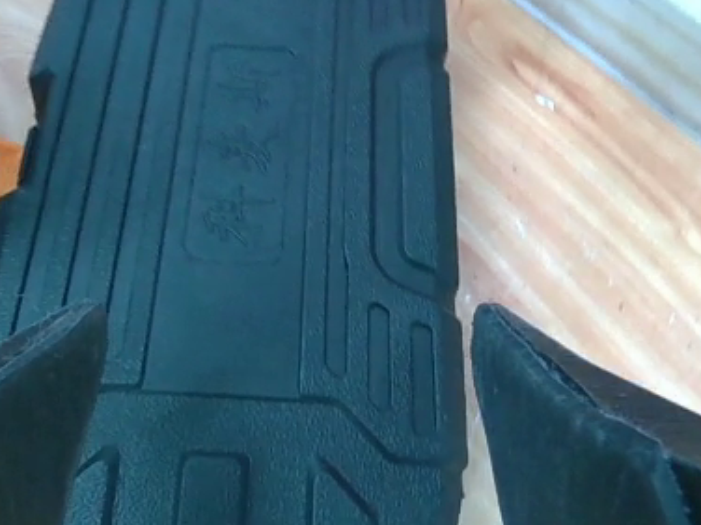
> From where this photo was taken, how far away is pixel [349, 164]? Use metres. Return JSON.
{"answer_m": 0.22}
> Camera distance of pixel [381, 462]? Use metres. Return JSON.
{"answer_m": 0.19}
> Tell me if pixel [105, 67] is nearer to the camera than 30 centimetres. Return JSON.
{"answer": true}
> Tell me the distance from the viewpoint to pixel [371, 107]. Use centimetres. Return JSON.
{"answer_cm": 24}
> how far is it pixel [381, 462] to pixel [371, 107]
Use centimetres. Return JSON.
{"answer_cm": 11}
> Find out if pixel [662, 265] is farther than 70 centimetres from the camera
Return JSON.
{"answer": false}
